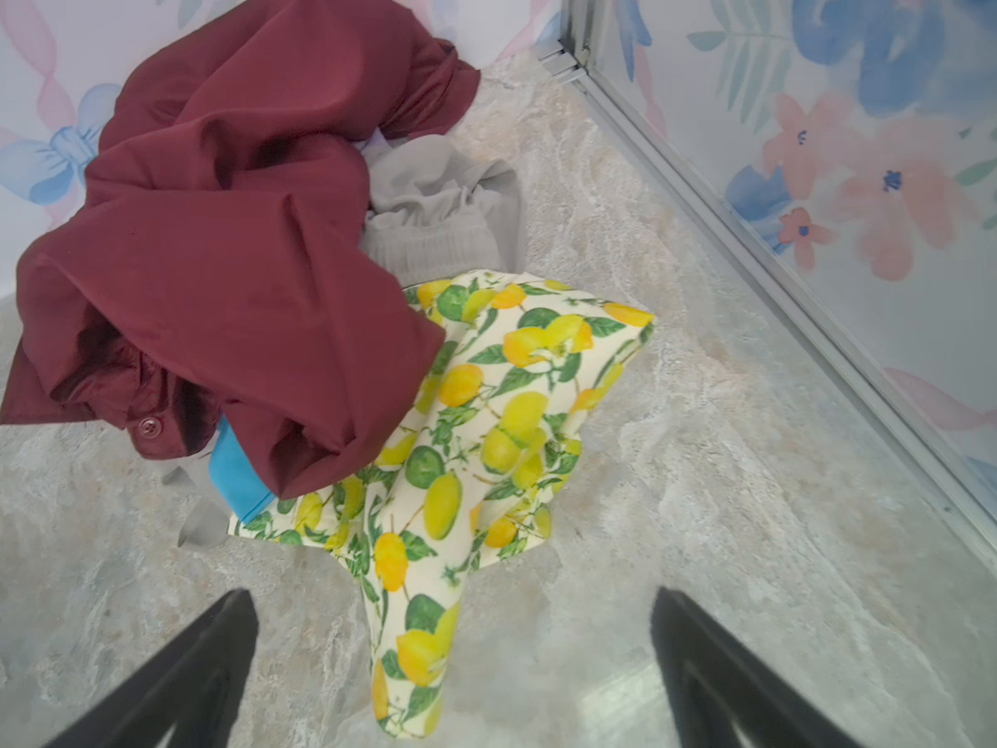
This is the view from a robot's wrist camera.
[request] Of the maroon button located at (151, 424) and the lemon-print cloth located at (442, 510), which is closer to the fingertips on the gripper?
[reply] lemon-print cloth
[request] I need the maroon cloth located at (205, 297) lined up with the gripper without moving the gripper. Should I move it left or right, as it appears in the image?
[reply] right
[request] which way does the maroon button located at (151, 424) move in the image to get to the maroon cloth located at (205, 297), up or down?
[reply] up
